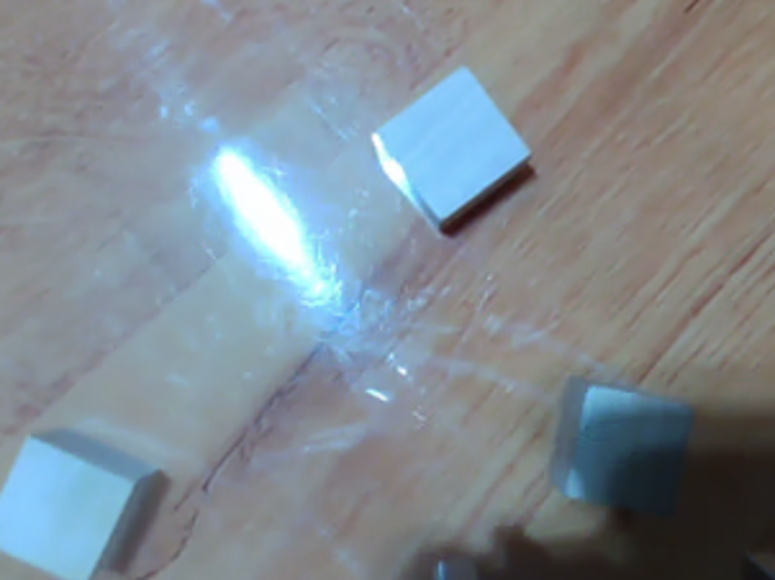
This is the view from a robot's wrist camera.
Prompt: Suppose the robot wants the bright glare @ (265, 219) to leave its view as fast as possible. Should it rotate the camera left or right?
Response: Right.

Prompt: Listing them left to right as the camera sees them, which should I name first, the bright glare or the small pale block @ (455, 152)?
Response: The bright glare.

